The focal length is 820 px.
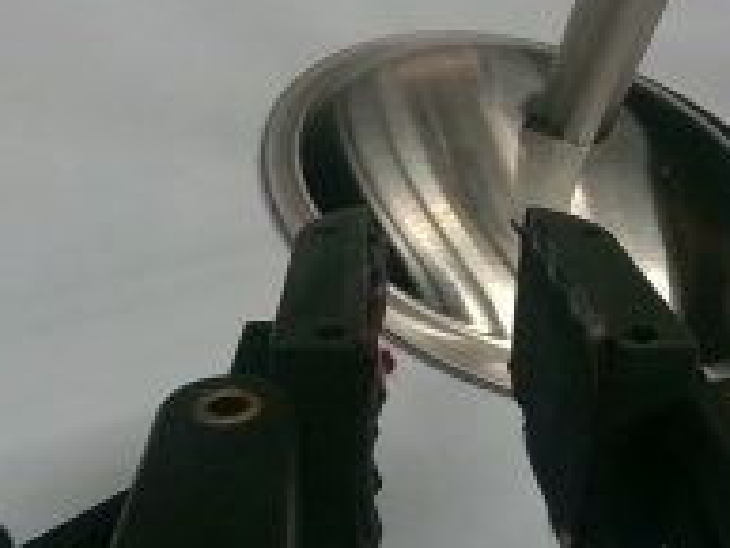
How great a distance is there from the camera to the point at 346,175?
200mm

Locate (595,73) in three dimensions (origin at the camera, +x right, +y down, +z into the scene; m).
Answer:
(0.053, -0.046, 0.186)

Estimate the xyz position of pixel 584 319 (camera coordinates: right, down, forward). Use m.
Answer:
(0.021, 0.004, 0.080)

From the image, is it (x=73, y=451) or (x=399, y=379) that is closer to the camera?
(x=73, y=451)

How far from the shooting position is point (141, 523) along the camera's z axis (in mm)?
60

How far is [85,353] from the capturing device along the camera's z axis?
0.156 m

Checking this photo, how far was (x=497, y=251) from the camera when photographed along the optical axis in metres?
0.188

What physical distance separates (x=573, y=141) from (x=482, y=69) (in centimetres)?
5.6

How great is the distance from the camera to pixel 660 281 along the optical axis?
192 mm

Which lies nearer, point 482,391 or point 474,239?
point 482,391

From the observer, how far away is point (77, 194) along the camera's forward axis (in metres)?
0.186

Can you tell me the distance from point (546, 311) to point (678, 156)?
15.6cm

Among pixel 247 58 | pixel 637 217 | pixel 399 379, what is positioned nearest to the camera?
pixel 399 379

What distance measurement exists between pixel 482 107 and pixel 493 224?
0.049 metres

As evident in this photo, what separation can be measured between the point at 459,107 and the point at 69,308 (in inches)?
4.67

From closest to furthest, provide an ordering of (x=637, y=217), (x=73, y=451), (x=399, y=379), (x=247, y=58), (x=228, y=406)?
(x=228, y=406) → (x=73, y=451) → (x=399, y=379) → (x=637, y=217) → (x=247, y=58)

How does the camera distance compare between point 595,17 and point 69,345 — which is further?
point 595,17

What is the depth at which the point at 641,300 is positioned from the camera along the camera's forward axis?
0.269ft

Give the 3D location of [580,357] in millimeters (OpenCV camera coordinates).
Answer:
(21, 8, 79)

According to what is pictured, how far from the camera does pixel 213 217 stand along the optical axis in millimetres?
188

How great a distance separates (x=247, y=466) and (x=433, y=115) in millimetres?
171

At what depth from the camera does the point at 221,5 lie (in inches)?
10.16

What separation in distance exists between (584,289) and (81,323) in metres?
0.109
